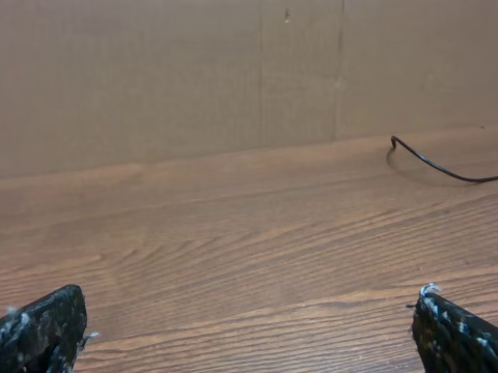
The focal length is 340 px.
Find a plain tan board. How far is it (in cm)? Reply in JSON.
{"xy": [300, 27], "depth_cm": 56.6}
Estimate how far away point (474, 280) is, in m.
0.331
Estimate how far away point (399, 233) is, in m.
0.401
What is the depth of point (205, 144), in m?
0.620
